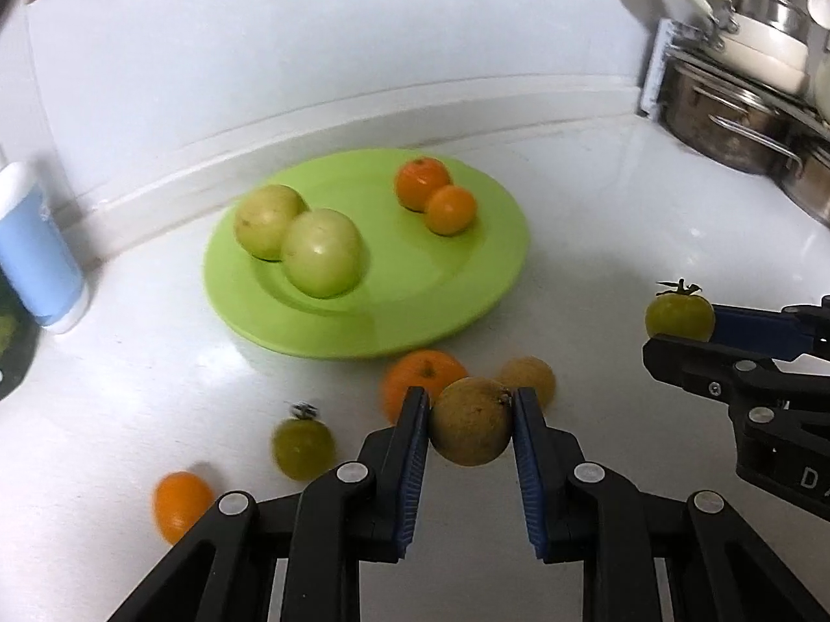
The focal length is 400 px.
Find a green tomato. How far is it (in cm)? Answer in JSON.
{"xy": [677, 311], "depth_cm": 14.2}
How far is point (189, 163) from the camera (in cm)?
26.5
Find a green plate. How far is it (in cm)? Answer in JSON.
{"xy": [426, 285], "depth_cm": 23.8}
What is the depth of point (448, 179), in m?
0.281
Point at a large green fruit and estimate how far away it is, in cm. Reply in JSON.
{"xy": [324, 253], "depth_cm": 20.3}
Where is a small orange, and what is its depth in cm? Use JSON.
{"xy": [418, 177], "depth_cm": 27.2}
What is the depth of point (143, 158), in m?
0.235
